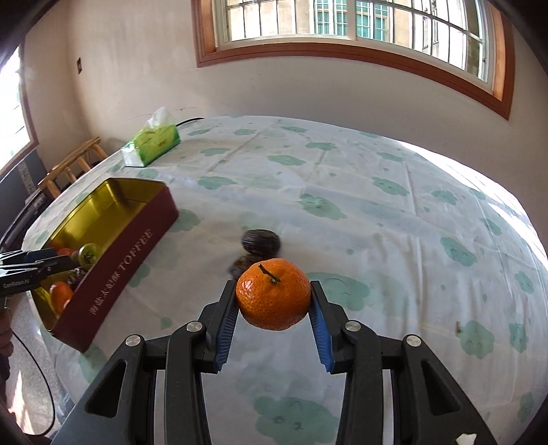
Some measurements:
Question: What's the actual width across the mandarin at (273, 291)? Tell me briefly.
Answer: About 3.8 cm, judging by the image.

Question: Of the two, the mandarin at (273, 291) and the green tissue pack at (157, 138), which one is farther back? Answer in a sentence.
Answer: I think the green tissue pack.

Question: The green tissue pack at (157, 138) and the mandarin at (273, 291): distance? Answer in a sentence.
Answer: I'd say 48.6 cm.

